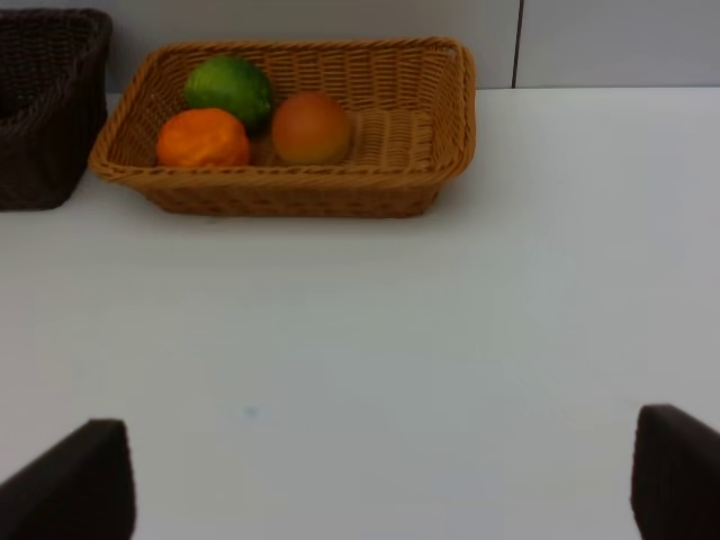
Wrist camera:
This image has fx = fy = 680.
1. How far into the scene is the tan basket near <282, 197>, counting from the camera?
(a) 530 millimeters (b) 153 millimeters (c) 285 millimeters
a
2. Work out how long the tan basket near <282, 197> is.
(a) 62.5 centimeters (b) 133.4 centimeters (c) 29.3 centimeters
c
